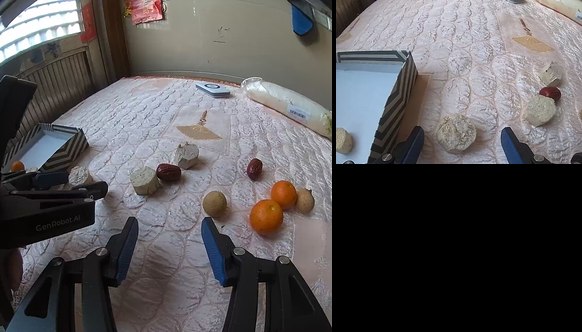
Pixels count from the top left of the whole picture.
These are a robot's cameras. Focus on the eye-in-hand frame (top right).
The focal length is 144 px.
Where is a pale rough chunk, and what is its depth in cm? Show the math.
Pixel: (456, 136)
Endpoints: (437, 138), (475, 128)
Size in the image = √((475 − 437)² + (138 − 128)²) = 39 px
Actual size ≈ 3.2 cm
Depth = focal length × actual size / size in the image = 144 × 3.2 / 39 = 11.8 cm
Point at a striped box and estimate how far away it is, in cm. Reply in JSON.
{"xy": [394, 103], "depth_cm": 11.1}
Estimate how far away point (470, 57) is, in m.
0.18
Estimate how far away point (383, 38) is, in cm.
20.9
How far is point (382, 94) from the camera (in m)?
0.15
